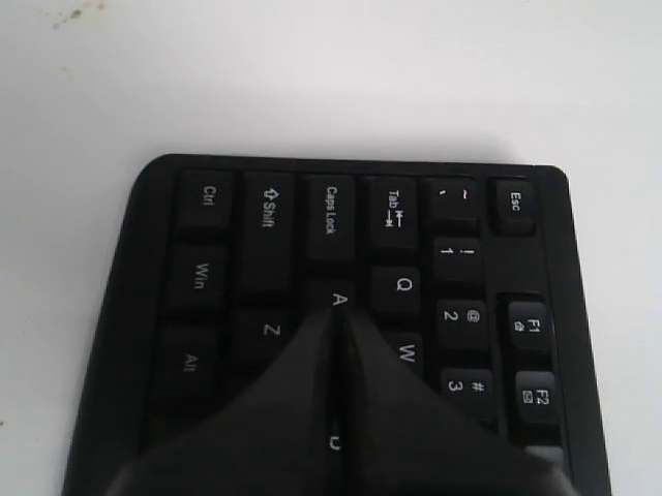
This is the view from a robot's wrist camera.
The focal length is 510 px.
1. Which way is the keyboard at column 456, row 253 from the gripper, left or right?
right
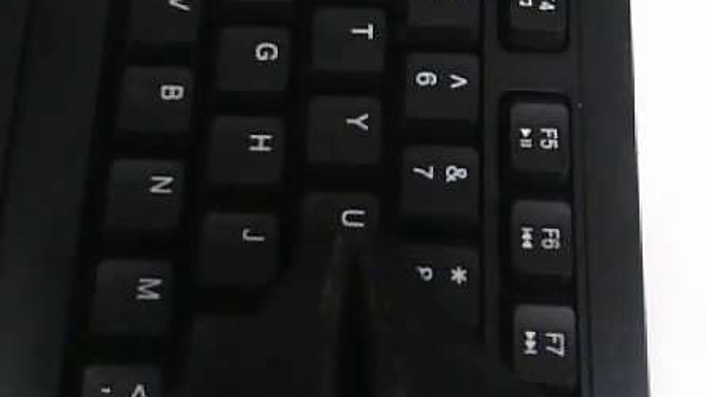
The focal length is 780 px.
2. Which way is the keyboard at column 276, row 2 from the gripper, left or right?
left
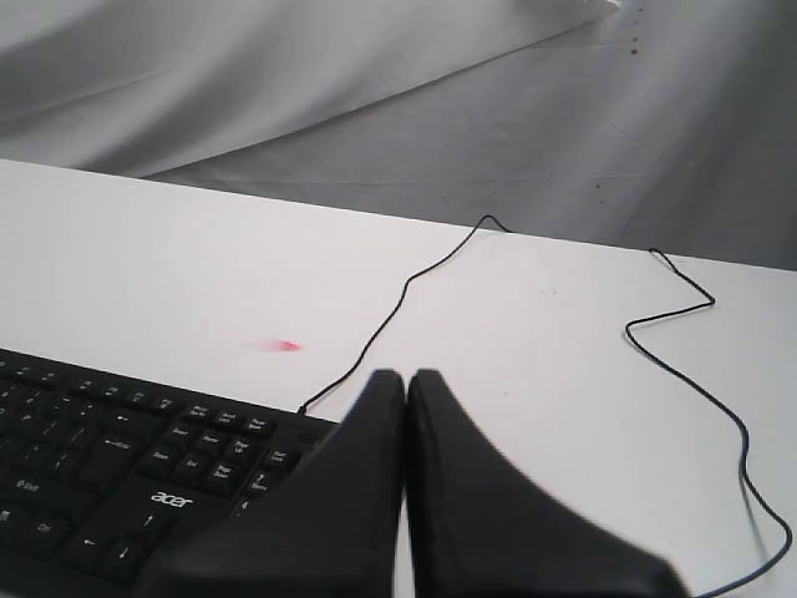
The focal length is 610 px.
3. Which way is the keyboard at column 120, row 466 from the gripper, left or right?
left
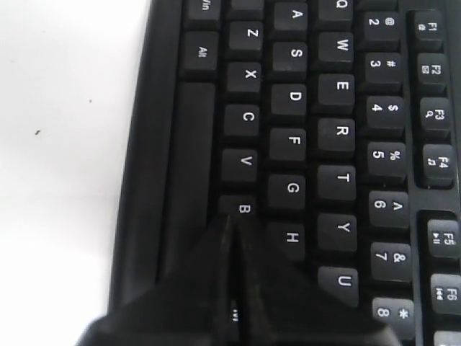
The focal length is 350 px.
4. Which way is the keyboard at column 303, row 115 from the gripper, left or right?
right
